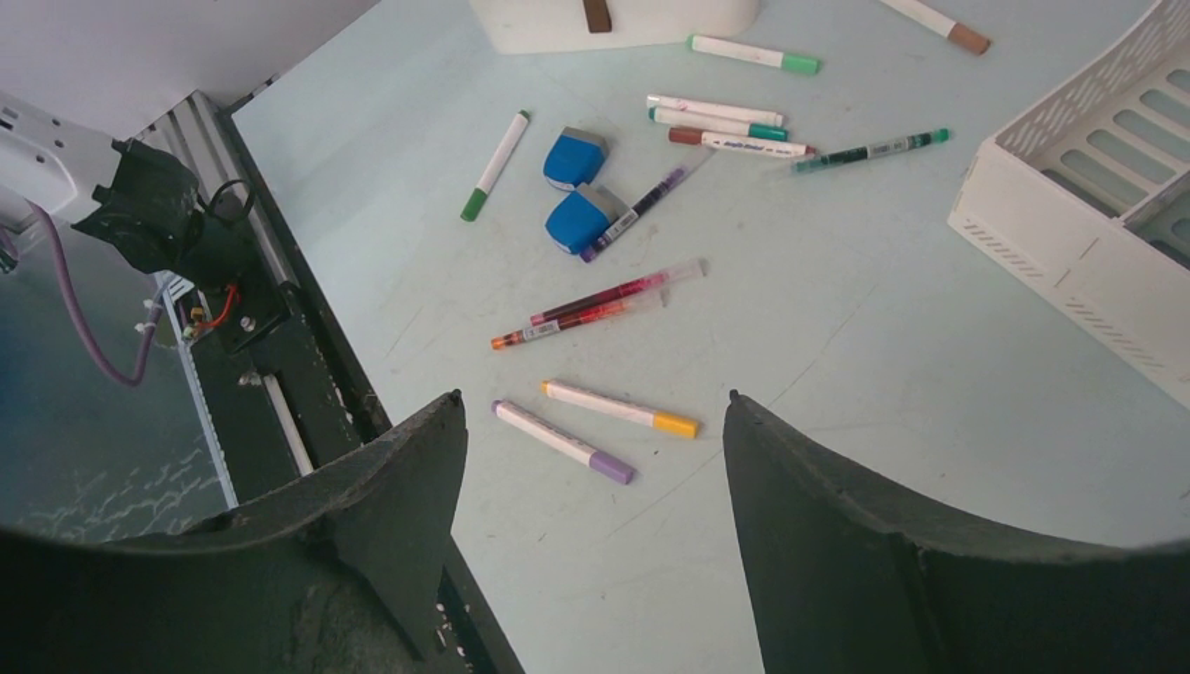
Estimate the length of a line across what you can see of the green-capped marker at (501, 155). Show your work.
Actual size ≈ 12.1 cm
Endpoints: (465, 221), (525, 113)
Size in pixels = √((525 − 465)² + (221 − 113)²) = 124 px
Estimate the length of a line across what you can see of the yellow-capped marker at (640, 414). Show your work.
Actual size ≈ 12.4 cm
Endpoints: (541, 387), (699, 431)
Size in pixels = √((699 − 541)² + (431 − 387)²) = 164 px
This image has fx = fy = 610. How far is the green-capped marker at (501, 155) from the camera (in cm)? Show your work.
Distance from the camera = focal length × actual size ÷ size in pixels = 610 × 12.1 ÷ 124 = 59.5 cm
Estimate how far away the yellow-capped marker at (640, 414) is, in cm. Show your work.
Distance from the camera = focal length × actual size ÷ size in pixels = 610 × 12.4 ÷ 164 = 46.1 cm
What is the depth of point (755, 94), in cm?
52.3
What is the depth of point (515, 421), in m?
0.459
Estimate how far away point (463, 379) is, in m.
0.496
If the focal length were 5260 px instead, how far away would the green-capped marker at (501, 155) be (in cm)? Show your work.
Distance from the camera = focal length × actual size ÷ size in pixels = 5260 × 12.1 ÷ 124 = 513.3 cm
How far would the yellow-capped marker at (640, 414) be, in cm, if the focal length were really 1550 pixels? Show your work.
Distance from the camera = focal length × actual size ÷ size in pixels = 1550 × 12.4 ÷ 164 = 117.2 cm
